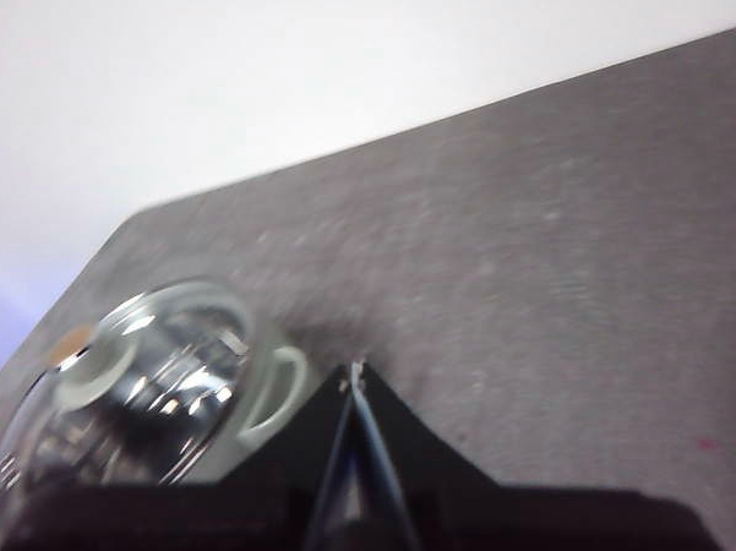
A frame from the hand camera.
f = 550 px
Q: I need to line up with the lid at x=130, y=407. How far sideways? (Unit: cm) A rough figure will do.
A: 21 centimetres left
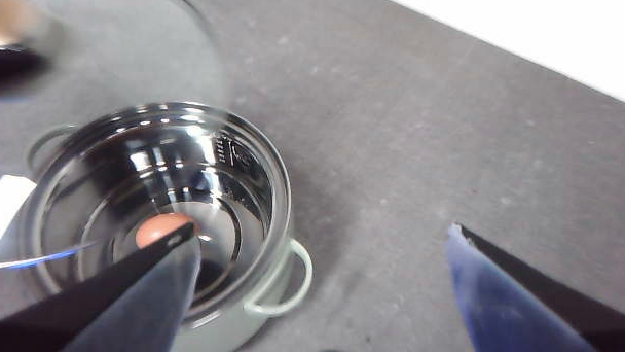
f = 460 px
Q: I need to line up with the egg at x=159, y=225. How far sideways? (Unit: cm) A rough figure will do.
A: 18 centimetres left
